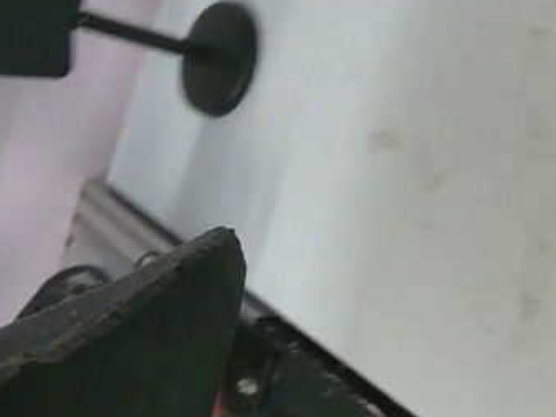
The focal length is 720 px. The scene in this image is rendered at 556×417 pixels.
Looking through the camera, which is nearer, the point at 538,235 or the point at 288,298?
the point at 538,235

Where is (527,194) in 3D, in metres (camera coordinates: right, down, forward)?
(0.155, -0.008, 0.429)

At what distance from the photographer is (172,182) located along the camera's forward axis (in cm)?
76.4

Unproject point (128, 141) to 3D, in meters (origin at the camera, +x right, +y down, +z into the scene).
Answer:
(-0.159, -0.076, 0.845)

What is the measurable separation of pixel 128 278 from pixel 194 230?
0.60 meters

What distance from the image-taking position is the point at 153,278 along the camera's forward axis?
0.12 meters

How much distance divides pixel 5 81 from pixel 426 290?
1.786 ft

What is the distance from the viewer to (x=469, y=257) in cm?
46.1

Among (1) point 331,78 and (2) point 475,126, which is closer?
(2) point 475,126

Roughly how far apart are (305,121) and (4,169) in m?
0.40

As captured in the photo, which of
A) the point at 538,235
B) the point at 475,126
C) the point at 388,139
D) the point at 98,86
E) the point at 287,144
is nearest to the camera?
the point at 538,235

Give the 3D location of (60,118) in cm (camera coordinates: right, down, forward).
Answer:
(-23.6, -10.3, 87.1)

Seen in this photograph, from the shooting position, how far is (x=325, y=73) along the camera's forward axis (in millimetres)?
595

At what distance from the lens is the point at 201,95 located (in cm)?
71.5

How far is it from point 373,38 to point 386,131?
0.08m

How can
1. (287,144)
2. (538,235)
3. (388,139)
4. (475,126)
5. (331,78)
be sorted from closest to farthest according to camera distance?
(538,235) → (475,126) → (388,139) → (331,78) → (287,144)

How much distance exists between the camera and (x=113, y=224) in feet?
2.77

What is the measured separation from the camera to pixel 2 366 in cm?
8.9

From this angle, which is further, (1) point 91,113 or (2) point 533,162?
(1) point 91,113

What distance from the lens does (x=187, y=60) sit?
736mm

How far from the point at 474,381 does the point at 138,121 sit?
51.4cm

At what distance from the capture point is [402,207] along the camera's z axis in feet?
1.68

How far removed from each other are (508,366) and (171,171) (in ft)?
1.44
